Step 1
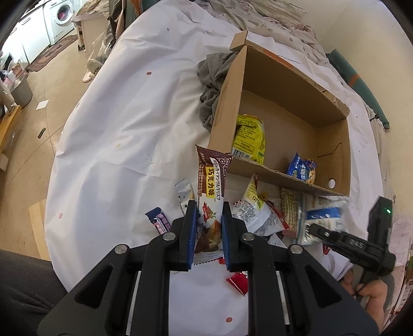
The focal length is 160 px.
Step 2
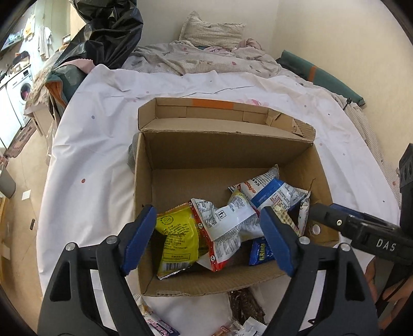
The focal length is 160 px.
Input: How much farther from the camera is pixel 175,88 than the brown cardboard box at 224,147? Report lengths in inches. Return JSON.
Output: {"value_in": 13.5}
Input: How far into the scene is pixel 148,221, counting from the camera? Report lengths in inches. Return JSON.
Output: {"value_in": 3.9}
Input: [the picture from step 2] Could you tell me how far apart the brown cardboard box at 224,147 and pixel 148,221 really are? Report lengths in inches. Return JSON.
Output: {"value_in": 6.2}
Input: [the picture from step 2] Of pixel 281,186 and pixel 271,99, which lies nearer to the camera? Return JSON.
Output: {"value": "pixel 281,186"}
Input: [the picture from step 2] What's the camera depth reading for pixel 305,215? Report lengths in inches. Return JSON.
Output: {"value_in": 8.6}
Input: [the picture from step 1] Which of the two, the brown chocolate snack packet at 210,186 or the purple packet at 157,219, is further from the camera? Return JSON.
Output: {"value": "purple packet"}
